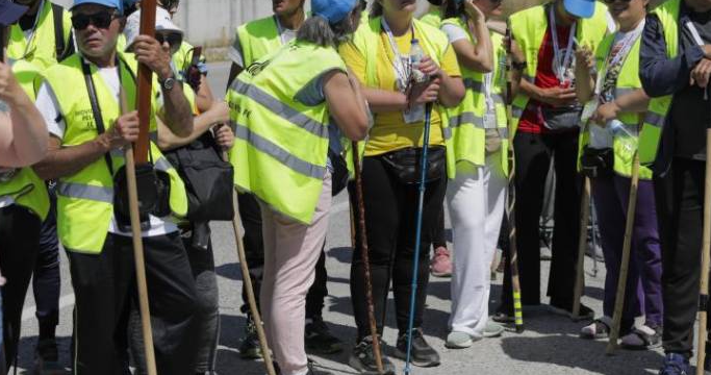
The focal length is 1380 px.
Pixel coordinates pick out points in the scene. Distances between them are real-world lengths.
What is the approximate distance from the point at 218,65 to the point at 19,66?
63.7 ft

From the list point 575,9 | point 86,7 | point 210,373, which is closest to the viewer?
point 86,7

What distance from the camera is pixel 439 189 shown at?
23.2 ft

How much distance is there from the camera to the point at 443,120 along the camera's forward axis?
715 cm

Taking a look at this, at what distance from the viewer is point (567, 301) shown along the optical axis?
817 cm

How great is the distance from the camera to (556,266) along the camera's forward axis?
26.8 ft

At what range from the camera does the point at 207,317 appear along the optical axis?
581 centimetres

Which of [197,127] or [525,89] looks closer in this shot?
[197,127]

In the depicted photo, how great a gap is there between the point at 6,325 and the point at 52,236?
98 centimetres

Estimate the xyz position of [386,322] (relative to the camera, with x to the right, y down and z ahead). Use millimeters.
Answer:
(175, 759, 7853)

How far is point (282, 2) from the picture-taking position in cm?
740

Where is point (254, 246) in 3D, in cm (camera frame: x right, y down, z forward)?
(-54, 31, 741)

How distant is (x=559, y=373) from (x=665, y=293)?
2.21 ft

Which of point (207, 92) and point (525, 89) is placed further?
point (525, 89)

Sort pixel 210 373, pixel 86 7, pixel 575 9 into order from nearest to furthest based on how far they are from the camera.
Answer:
pixel 86 7
pixel 210 373
pixel 575 9

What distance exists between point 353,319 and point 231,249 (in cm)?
204

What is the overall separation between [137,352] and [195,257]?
0.47 metres

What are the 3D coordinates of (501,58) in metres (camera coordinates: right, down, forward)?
(0.83, -0.74, 7.95)

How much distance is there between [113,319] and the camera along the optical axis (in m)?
5.58

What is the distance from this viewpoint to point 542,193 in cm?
810

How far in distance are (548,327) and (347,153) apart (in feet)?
5.82

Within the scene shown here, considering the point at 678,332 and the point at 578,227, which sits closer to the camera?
the point at 678,332

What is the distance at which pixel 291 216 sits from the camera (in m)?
6.17
